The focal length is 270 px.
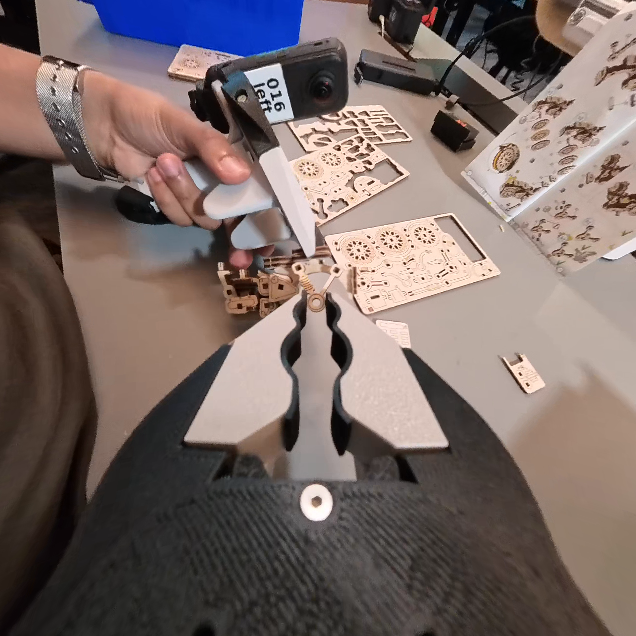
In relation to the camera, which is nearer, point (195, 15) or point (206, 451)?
point (206, 451)

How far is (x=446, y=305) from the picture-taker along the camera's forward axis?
247 millimetres

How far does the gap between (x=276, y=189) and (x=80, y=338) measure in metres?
0.161

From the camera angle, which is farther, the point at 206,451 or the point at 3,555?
the point at 3,555

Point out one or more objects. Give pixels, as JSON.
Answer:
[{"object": "counter", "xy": [447, 378]}]

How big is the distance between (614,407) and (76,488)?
386 millimetres

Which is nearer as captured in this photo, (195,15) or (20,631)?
(20,631)

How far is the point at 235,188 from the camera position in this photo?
0.166m

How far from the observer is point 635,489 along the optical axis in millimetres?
194

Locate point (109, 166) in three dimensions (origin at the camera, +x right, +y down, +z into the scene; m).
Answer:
(-0.161, -0.117, 0.207)

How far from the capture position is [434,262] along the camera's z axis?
0.267 meters

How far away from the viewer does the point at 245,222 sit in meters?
0.202

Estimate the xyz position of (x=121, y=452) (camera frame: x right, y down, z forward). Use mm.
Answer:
(-45, 31, 62)

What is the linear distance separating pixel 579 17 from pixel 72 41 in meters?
0.590

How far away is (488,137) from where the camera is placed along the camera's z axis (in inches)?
16.46

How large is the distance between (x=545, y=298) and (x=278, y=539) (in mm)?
333

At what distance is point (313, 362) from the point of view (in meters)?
0.200

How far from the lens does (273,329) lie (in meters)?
0.103
